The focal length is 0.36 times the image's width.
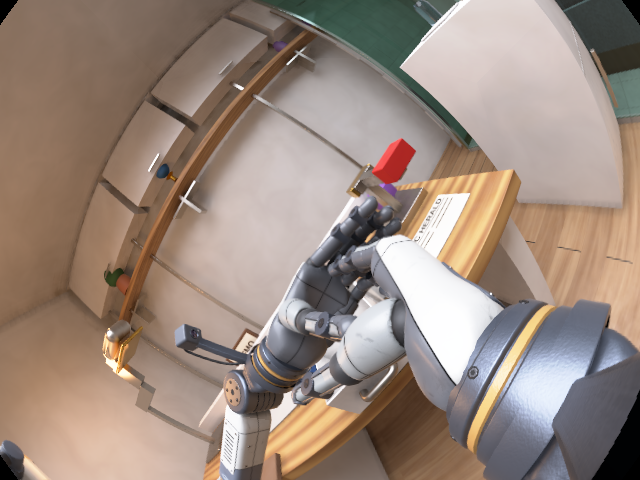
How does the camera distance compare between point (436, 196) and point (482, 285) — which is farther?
point (482, 285)

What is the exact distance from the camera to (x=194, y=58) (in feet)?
4.486

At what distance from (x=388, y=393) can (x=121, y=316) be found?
2387 mm

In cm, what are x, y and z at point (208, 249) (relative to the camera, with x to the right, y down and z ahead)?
(-101.4, 8.6, 194.6)

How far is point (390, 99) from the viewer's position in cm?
204.3

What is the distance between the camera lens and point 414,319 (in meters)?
0.078

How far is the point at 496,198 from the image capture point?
355 mm

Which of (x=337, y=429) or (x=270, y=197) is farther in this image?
(x=270, y=197)

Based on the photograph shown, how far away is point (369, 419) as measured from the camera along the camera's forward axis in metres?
0.351

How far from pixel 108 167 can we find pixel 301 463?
7.742 feet

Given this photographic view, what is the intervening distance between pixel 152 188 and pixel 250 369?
1.972 metres

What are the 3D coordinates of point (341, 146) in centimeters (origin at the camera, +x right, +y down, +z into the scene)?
(19.9, -86.7, 203.0)

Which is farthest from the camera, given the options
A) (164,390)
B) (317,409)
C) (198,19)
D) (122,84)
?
(164,390)

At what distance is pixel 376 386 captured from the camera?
30.2cm

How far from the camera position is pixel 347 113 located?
6.546 ft

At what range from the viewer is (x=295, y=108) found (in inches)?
75.20

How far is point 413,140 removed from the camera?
7.025ft

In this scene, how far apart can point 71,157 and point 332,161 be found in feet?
7.403

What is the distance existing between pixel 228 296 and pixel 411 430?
183.8cm

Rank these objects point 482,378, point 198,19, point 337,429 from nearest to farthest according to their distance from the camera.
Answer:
point 482,378 < point 337,429 < point 198,19

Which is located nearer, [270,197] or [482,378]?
[482,378]

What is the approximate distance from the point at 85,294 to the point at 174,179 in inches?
62.06

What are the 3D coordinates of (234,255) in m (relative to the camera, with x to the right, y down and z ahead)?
(-0.770, 0.140, 1.995)
